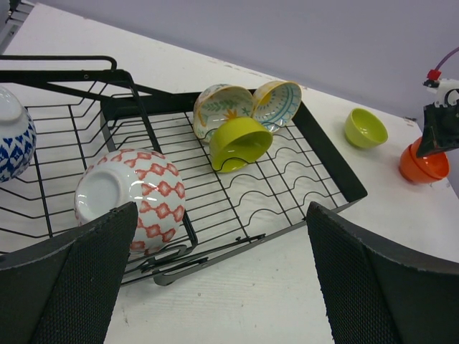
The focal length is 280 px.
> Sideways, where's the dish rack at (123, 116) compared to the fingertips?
Left: 168 millimetres.
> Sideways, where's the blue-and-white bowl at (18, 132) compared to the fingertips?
Left: 196 millimetres.
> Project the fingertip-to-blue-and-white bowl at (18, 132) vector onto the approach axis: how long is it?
125 millimetres.
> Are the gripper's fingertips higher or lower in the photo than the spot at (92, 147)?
Lower.
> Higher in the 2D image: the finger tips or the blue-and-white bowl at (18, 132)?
The blue-and-white bowl at (18, 132).
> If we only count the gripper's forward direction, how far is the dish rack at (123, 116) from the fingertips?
290 millimetres.
